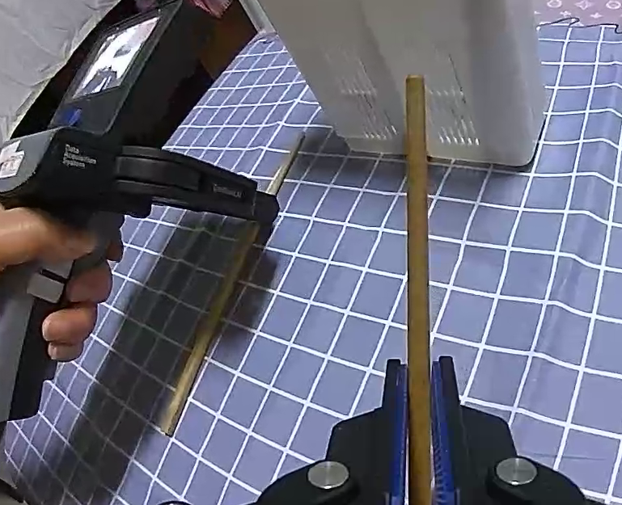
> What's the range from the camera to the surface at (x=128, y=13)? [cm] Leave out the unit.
126.5
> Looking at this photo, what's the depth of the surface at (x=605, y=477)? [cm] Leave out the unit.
16.5
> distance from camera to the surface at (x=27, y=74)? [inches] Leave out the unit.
37.7
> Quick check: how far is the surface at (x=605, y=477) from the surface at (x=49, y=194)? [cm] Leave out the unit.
25.9
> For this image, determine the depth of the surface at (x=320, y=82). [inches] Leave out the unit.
11.5
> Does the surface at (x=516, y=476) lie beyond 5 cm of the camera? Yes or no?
yes
